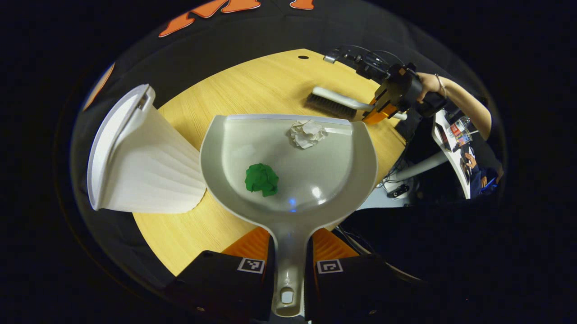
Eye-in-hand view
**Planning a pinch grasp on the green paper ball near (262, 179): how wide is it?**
0.036 metres.

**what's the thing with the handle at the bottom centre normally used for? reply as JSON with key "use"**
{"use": "collecting swept-up dirt and debris"}

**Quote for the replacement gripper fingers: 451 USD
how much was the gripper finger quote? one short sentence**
The quote for the replacement gripper fingers was 451 USD.

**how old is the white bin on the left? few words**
can't tell from the photo

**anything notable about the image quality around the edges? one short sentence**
The edges are blacked out by a round fisheye-style vignette.

